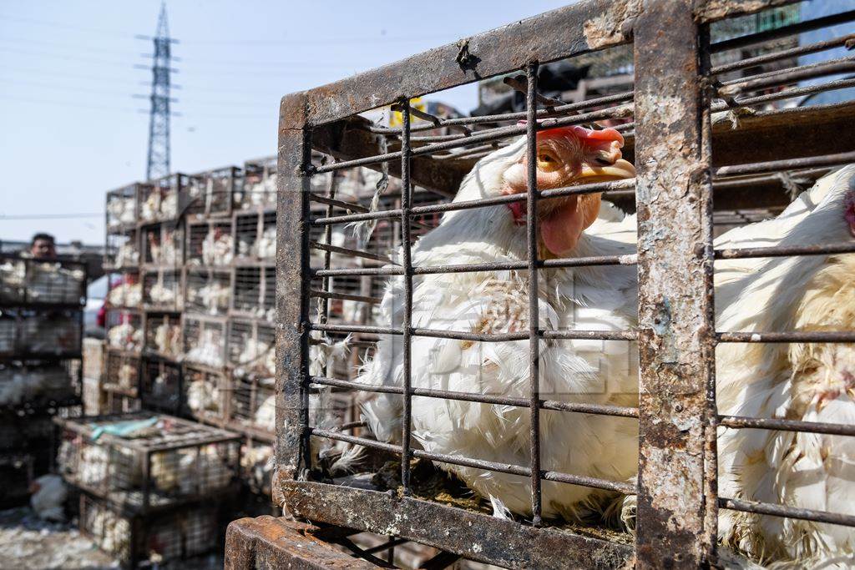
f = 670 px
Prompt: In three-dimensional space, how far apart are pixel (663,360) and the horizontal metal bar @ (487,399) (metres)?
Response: About 0.108 m.

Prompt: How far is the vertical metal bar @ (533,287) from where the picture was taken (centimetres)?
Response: About 39.3 cm.

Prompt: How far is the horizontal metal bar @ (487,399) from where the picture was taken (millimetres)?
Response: About 406 mm.

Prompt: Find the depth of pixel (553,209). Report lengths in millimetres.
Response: About 562 mm.

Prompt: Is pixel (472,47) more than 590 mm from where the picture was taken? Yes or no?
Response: No.

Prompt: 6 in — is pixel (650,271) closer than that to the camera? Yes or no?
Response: No.

